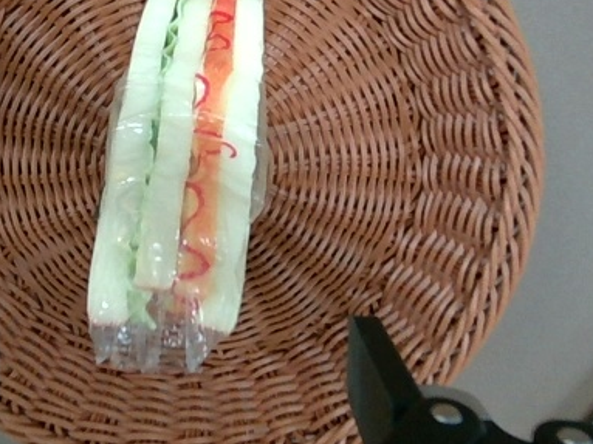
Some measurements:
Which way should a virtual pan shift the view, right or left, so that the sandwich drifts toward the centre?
Left.
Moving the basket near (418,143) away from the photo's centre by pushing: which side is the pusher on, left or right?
Left.
